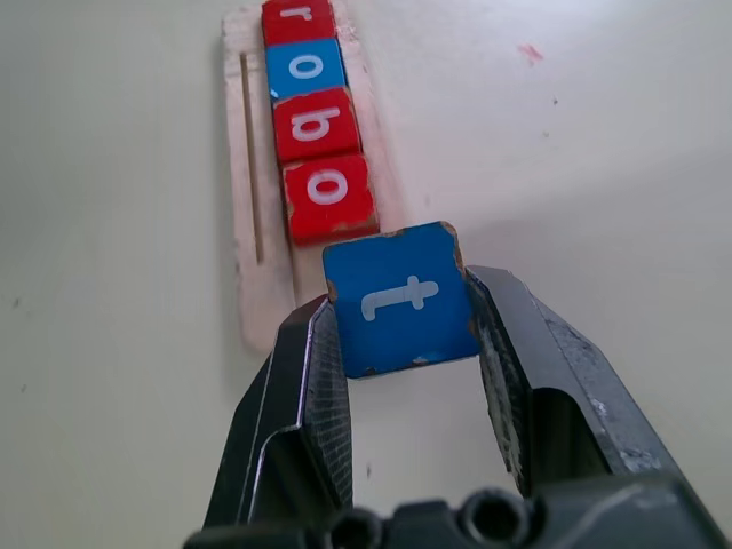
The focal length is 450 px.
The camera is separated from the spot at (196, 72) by 195 mm.
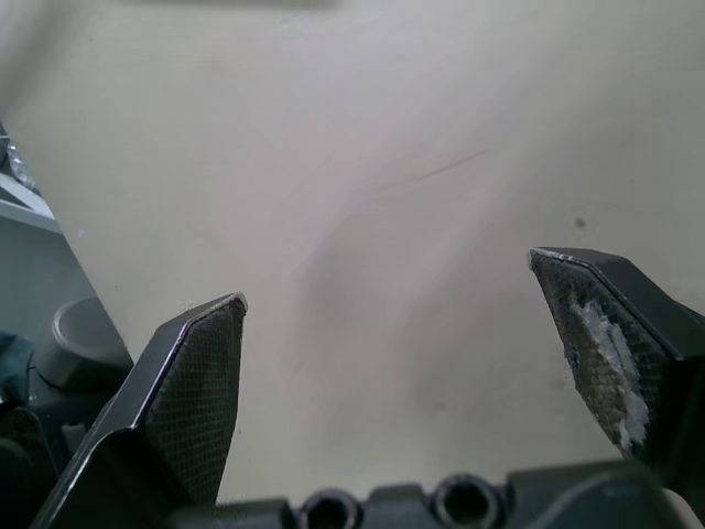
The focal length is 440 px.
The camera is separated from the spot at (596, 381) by 77 mm.
